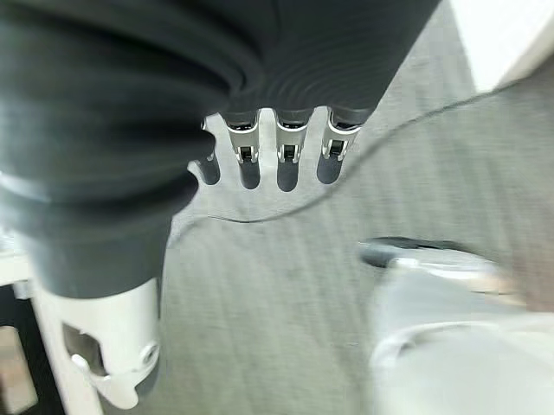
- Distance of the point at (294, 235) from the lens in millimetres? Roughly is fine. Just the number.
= 729
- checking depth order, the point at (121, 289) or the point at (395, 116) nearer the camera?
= point at (121, 289)
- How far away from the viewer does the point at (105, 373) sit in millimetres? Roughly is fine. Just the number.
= 74
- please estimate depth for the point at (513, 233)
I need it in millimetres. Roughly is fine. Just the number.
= 533
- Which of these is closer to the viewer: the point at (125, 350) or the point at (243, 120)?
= point at (125, 350)
